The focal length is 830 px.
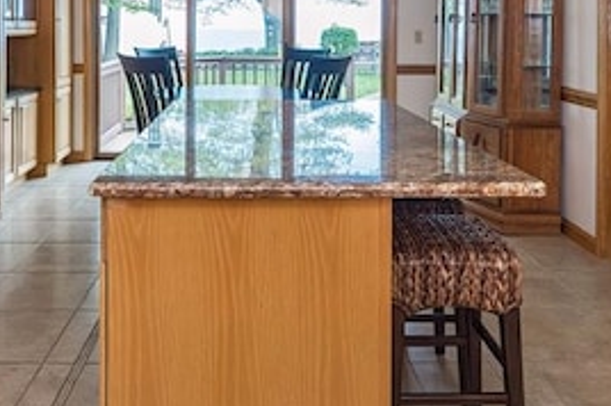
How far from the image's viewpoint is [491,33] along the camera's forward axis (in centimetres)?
547

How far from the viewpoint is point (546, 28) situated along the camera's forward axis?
5195 mm

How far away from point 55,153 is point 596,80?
430cm

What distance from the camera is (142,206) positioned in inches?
66.6

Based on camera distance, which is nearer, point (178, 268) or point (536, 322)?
point (178, 268)

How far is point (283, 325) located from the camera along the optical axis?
69.7 inches

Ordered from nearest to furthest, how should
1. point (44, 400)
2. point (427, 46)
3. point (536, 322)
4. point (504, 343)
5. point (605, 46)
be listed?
point (504, 343), point (44, 400), point (536, 322), point (605, 46), point (427, 46)

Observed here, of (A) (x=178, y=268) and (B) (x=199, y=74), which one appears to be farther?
(B) (x=199, y=74)

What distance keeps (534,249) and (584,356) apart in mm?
1612

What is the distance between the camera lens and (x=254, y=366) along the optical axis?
177 centimetres

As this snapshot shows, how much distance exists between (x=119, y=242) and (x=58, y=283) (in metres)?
2.39

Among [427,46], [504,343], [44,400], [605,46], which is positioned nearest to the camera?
[504,343]

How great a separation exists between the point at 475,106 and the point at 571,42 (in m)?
0.82

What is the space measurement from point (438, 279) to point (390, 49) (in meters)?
5.57

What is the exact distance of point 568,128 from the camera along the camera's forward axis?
508cm

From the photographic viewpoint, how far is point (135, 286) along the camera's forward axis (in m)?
1.72

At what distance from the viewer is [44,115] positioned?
6.62 metres

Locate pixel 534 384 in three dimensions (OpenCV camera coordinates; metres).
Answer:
(0.77, 0.61, 2.96)

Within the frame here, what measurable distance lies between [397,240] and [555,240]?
3.08 m

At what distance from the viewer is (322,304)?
177 cm

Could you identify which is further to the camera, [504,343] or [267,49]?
[267,49]

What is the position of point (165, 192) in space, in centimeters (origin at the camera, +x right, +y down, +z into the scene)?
(-28, -2, 165)

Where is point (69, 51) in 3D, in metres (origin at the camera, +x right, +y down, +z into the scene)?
(-2.11, -1.35, 7.14)
